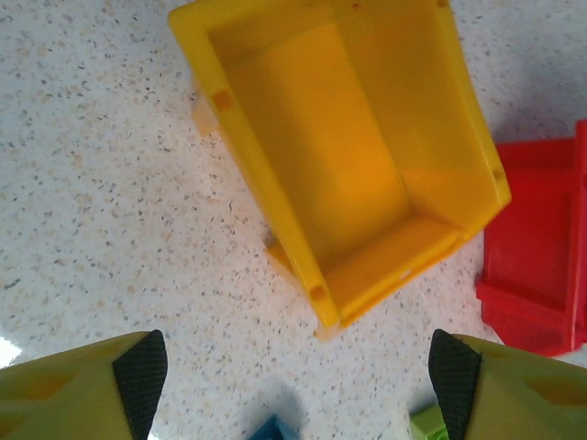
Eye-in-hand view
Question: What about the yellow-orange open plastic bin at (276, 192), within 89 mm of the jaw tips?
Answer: yes

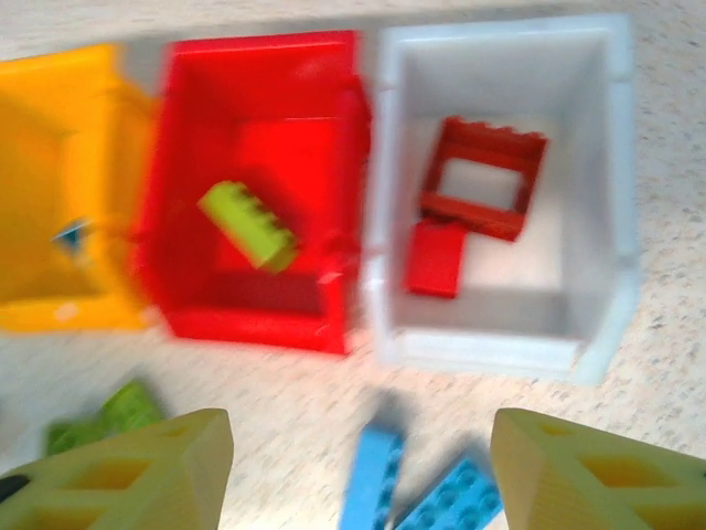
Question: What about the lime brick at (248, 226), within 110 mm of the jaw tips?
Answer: no

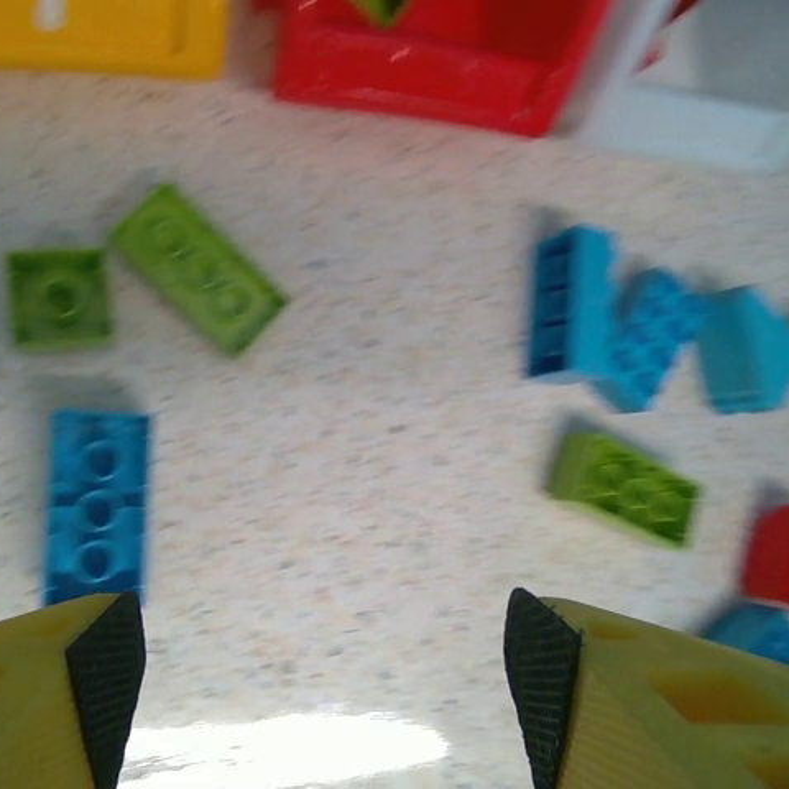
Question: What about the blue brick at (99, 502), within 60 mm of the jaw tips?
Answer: no

